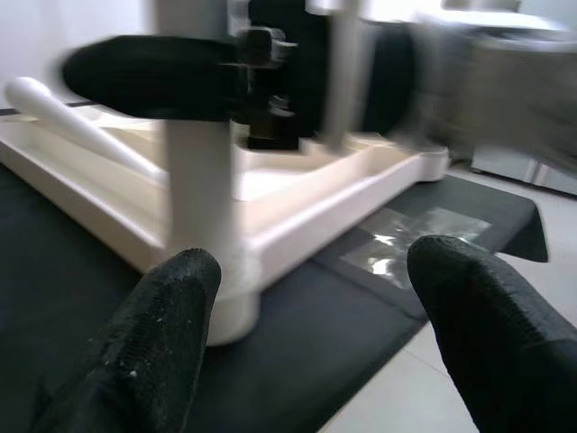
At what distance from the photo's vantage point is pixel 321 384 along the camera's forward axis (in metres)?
0.21

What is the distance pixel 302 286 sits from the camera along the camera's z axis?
278 millimetres

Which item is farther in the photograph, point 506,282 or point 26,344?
point 26,344

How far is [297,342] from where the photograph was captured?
230mm

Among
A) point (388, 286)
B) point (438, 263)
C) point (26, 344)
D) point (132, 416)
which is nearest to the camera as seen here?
point (132, 416)

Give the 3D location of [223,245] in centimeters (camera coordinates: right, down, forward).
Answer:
(-3.8, 1.7, 20.1)

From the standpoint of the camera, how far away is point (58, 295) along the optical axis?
243 mm

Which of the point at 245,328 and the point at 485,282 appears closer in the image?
the point at 485,282

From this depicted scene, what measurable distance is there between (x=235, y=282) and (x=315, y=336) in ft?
0.21

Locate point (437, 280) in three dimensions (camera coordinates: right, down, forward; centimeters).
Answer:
(3.3, 1.5, 8.5)

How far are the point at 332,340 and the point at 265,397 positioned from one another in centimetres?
5.8

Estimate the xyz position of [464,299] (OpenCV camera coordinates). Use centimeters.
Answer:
(3.5, 1.7, 7.5)

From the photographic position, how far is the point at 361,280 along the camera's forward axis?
0.956ft

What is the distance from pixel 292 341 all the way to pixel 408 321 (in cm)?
8.5

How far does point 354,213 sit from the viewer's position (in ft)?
1.19

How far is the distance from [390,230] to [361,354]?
164mm

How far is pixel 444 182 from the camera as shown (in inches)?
18.93

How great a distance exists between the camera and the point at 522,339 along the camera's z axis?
0.06m

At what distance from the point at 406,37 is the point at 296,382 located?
178 mm

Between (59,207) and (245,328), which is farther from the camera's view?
(59,207)

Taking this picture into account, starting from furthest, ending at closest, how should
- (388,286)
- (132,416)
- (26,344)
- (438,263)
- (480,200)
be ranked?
(480,200), (388,286), (26,344), (438,263), (132,416)

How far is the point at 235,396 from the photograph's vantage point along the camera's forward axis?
19.4cm

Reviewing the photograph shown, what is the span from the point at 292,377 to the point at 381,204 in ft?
0.81
